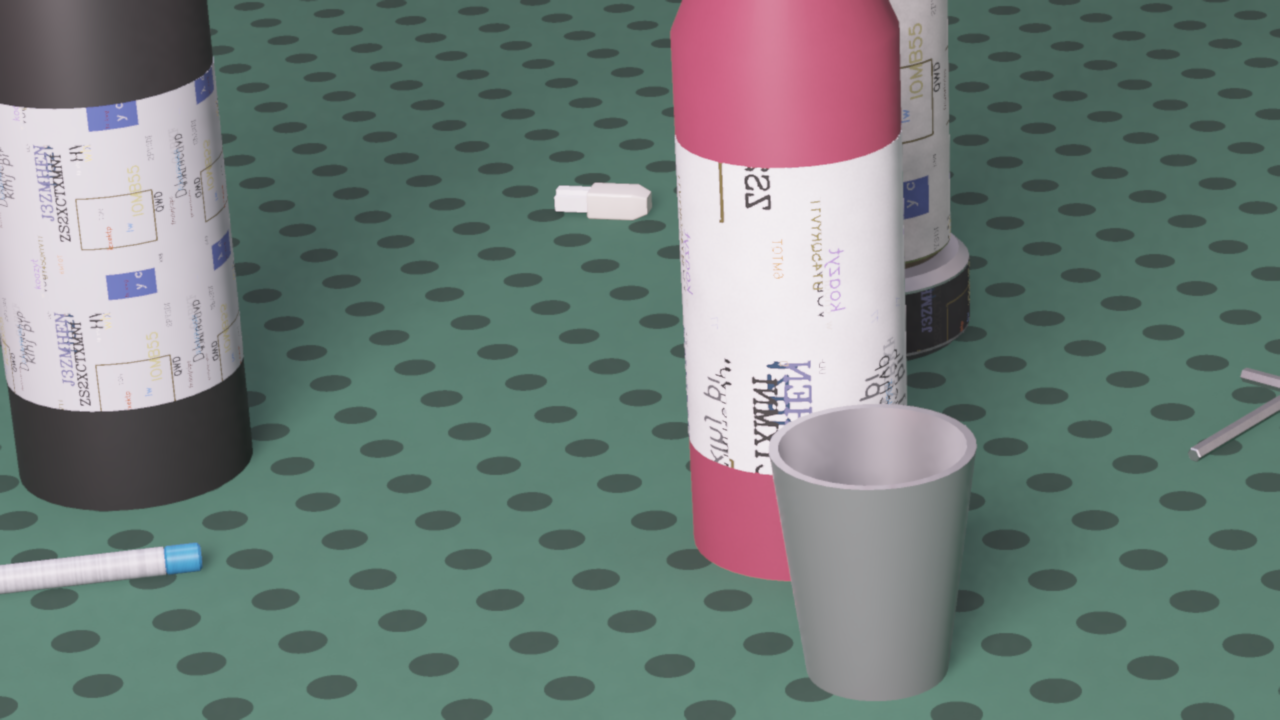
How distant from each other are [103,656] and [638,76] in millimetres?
625

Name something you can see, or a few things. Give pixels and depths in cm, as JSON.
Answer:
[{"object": "cup", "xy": [874, 542], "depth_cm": 103.9}]

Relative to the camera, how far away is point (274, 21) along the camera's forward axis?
1.788 metres

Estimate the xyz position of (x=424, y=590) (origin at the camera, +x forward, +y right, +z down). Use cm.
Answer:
(115.7, -7.4, 7.9)

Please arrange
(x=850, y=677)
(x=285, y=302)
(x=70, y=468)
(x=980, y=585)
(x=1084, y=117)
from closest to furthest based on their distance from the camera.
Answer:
(x=850, y=677) < (x=980, y=585) < (x=70, y=468) < (x=285, y=302) < (x=1084, y=117)

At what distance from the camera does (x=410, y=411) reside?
1.300m

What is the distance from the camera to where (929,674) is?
1.070m

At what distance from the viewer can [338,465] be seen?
125.6 cm

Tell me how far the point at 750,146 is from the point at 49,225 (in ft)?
0.866

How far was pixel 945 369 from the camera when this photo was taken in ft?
4.305

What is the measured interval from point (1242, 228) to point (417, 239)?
35.8cm

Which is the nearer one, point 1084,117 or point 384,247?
point 384,247

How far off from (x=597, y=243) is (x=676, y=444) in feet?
0.716

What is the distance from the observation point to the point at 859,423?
108.8cm

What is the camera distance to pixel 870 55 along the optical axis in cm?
108.8

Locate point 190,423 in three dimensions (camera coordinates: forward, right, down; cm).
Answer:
(122.6, -16.4, 2.3)

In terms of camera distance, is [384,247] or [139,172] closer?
[139,172]

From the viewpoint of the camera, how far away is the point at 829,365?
1.120 m
